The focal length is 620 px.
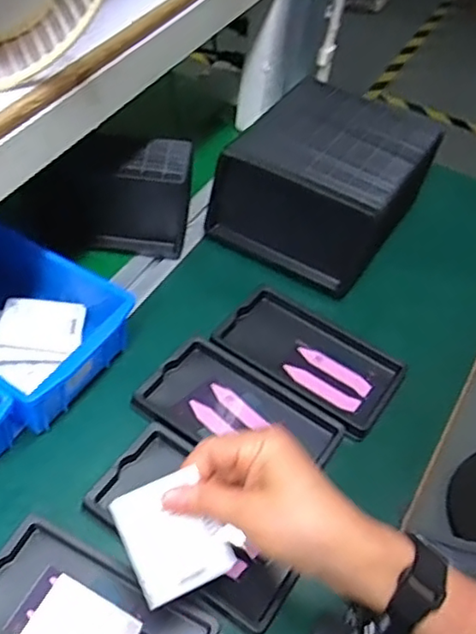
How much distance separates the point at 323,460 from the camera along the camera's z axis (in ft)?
1.752

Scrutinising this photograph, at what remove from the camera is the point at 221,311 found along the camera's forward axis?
2.196ft

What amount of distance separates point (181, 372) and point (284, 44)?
398 millimetres

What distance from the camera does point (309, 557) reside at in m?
0.346

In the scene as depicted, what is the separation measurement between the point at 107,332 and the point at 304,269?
22.9cm

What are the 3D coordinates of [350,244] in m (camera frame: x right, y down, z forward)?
(0.101, -0.064, 0.601)

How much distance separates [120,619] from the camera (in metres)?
0.403

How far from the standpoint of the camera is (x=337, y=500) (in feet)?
1.177

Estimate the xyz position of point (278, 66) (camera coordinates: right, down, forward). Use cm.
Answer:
(4.1, -27.6, 73.9)

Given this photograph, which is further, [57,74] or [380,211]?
[380,211]

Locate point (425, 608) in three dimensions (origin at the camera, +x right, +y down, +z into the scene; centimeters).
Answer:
(10.3, 16.3, 34.2)

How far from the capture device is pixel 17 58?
1.319 ft

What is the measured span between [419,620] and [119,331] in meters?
0.324

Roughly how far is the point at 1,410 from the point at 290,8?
20.45 inches

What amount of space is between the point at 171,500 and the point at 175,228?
33.0 centimetres

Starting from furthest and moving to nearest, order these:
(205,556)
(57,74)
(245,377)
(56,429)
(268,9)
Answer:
(268,9) → (245,377) → (56,429) → (57,74) → (205,556)

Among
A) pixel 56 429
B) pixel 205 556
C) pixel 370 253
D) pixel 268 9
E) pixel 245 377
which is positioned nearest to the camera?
pixel 205 556

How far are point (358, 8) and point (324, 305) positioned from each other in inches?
88.59

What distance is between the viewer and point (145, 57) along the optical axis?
0.511 m

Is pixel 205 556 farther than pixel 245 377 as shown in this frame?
No

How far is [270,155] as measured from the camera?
1.979 ft

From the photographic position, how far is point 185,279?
66.5 cm

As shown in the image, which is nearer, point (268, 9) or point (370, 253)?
point (370, 253)
